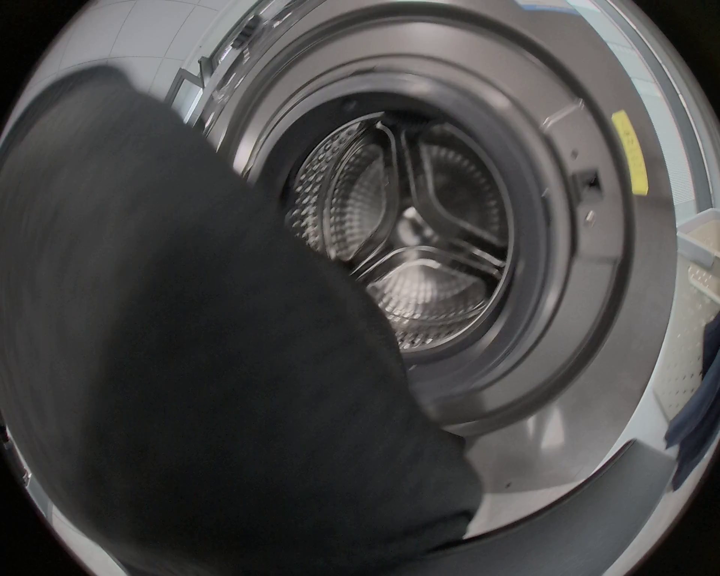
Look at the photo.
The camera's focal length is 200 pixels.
Question: Am I right that the spot at pixel 426,398 is closer to the camera than the spot at pixel 502,135, or not?
Answer: no

Question: Figure out whether the spot at pixel 322,221 or the spot at pixel 506,354 is nearer the camera. Tell me briefly.
Answer: It looks like the spot at pixel 506,354 is nearer.

Question: how far away is the spot at pixel 434,222 from the camera in this shot
Give it in inches. Tell me briefly.
Answer: About 14.8 in from the camera.

Question: Give me the range from the camera to the spot at pixel 409,363. Give it in inches. Tell me briefly.
Answer: Around 9.6 in.

Question: How far away does the spot at pixel 402,293 sit from the point where this was shot? Give it in inches. Tell me briefly.
Answer: Maybe 19.0 in.

